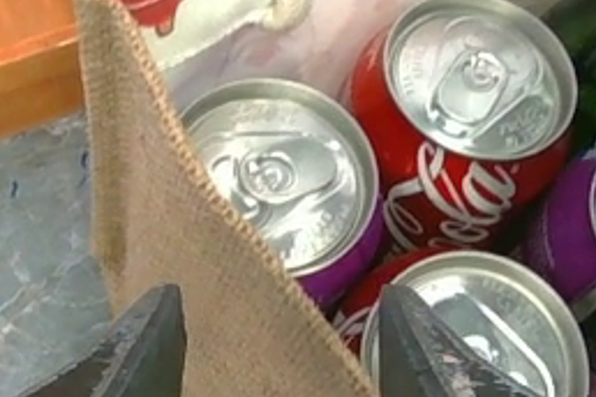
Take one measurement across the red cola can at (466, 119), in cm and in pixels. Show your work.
Real size ≈ 5.8 cm
Endpoints: (376, 147), (575, 87)
Apparent size = √((575 − 376)² + (147 − 87)²) = 208 px
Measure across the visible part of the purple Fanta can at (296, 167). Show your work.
Real size ≈ 5.7 cm
Endpoints: (225, 85), (375, 258)
Apparent size = √((375 − 225)² + (258 − 85)²) = 229 px
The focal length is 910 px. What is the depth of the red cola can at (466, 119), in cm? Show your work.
Distance = focal length × real size ÷ apparent size = 910 × 5.8 ÷ 208 = 25.4 cm
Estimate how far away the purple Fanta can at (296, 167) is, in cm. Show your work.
Distance = focal length × real size ÷ apparent size = 910 × 5.7 ÷ 229 = 22.7 cm
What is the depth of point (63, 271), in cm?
31.8
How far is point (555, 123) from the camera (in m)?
0.240
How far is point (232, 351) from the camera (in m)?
0.208
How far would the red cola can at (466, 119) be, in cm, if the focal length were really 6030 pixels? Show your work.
Distance = focal length × real size ÷ apparent size = 6030 × 5.8 ÷ 208 = 168.1 cm
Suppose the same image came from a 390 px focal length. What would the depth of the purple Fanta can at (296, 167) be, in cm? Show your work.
Distance = focal length × real size ÷ apparent size = 390 × 5.7 ÷ 229 = 9.7 cm
